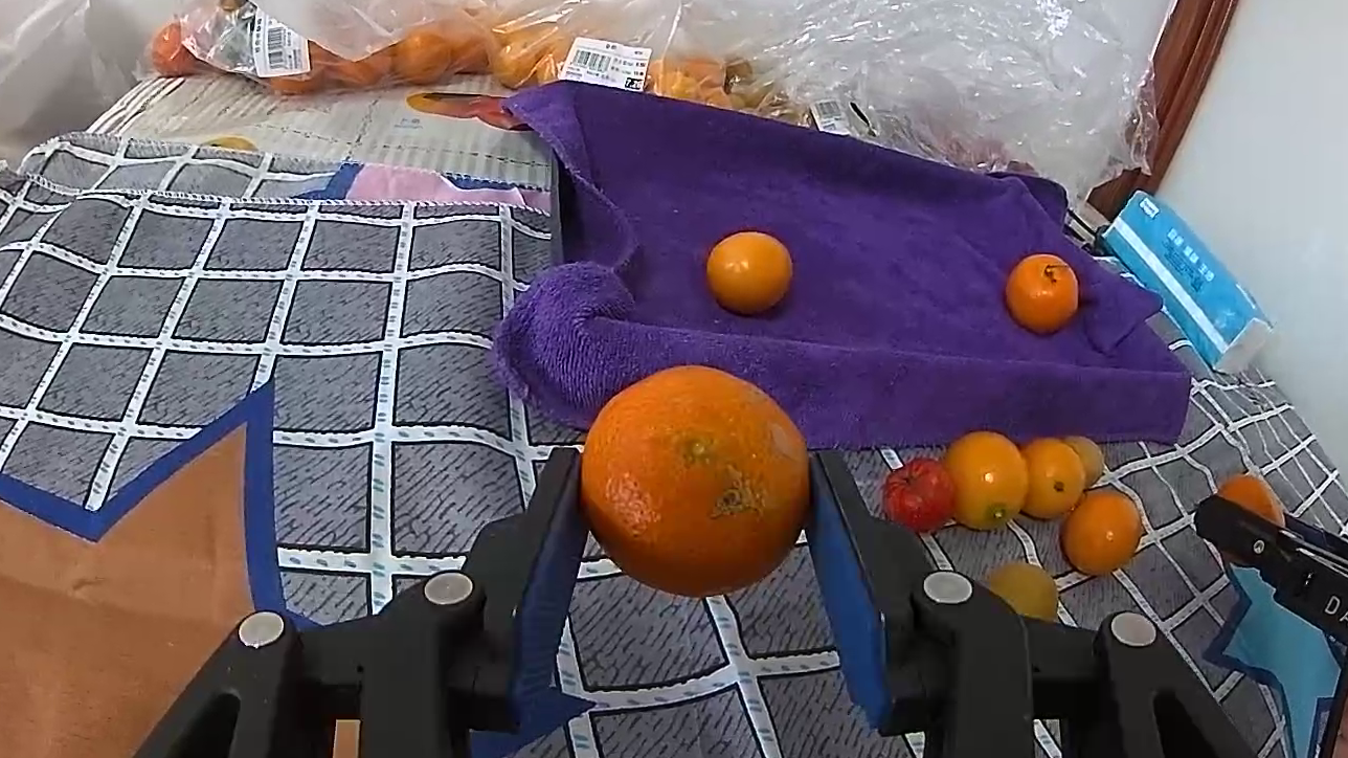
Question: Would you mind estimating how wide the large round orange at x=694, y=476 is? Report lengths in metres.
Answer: Maybe 0.039 metres.

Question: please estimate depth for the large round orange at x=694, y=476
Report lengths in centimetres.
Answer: Estimated at 9.9 centimetres.

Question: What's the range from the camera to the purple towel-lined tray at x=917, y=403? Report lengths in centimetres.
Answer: Roughly 20.8 centimetres.

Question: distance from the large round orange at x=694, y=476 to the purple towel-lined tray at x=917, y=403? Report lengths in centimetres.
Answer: 13.3 centimetres or so.

